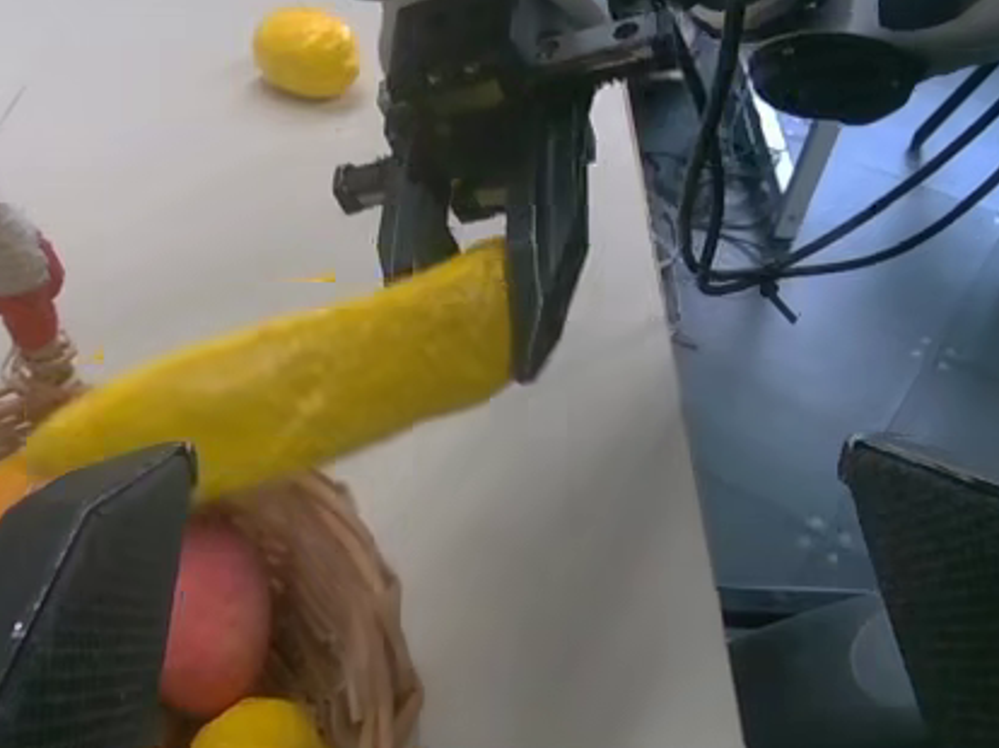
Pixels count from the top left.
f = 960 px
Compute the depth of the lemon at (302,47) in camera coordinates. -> 22.7 in
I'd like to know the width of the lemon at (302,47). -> 2.5 in
